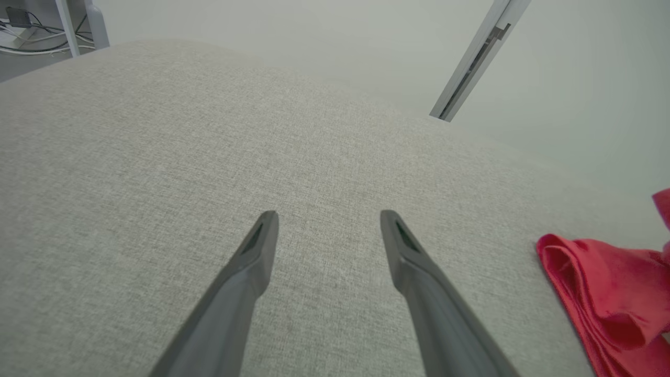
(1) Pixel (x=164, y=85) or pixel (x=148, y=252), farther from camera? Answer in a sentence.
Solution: Between pixel (x=164, y=85) and pixel (x=148, y=252), the more distant from the lens is pixel (x=164, y=85).
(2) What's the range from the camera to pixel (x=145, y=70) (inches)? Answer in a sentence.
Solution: The distance from the camera to pixel (x=145, y=70) is 10.4 in.
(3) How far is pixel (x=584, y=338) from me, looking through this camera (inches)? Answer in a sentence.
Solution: The camera's distance to pixel (x=584, y=338) comes out to 6.1 in.
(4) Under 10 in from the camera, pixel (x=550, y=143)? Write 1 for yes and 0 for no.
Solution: 0
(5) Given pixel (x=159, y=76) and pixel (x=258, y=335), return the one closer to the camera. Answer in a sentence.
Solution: Of pixel (x=258, y=335) and pixel (x=159, y=76), the one nearer the lens is pixel (x=258, y=335).
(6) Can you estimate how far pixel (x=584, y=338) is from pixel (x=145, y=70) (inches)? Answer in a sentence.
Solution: Taking depth into account, pixel (x=145, y=70) and pixel (x=584, y=338) are 17.0 in apart.
